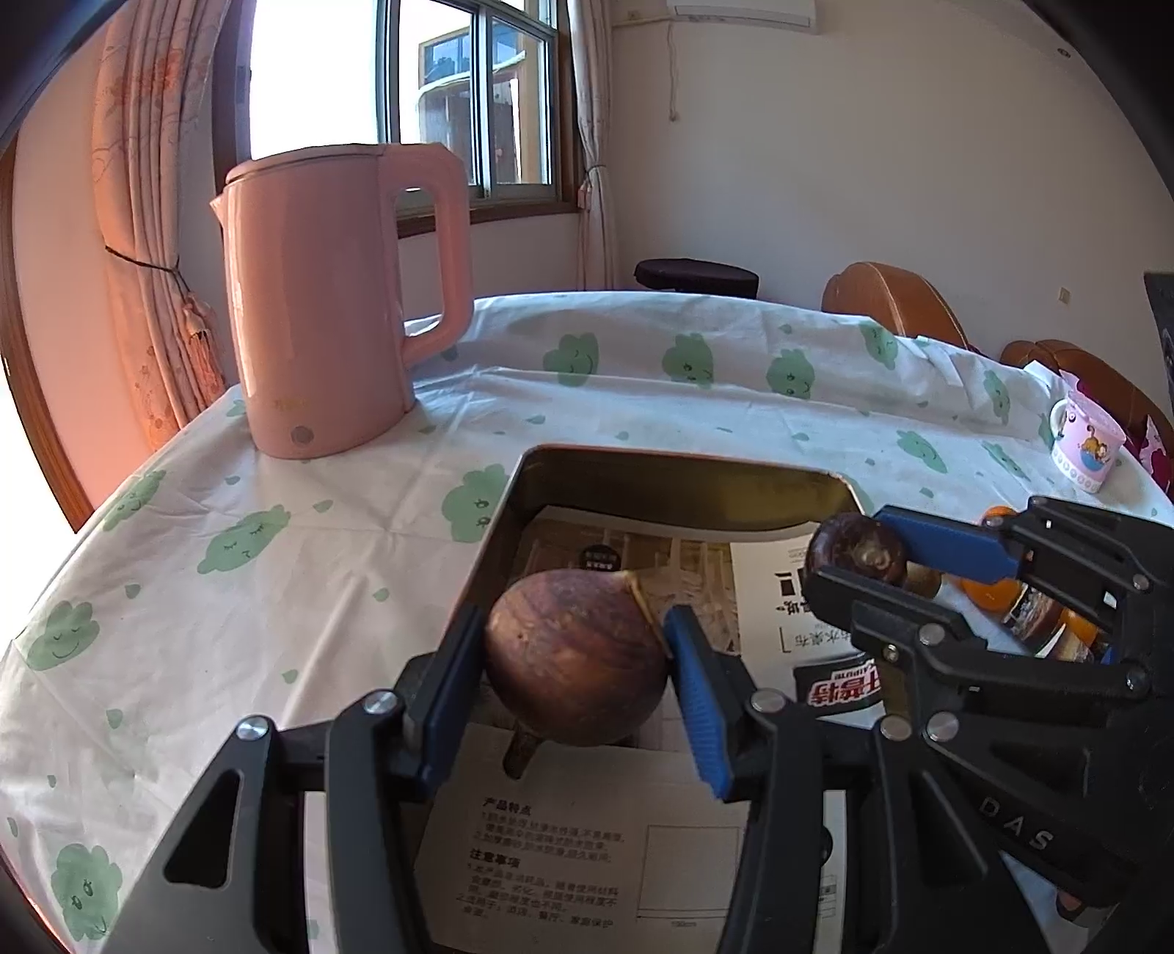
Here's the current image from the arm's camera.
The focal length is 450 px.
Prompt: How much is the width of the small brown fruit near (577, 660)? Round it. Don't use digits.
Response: Four centimetres.

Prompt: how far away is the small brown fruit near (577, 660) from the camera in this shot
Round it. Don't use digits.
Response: Nine centimetres.

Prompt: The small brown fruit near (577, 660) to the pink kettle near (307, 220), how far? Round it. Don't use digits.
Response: Twenty-eight centimetres.

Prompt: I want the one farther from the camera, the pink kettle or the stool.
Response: The stool.

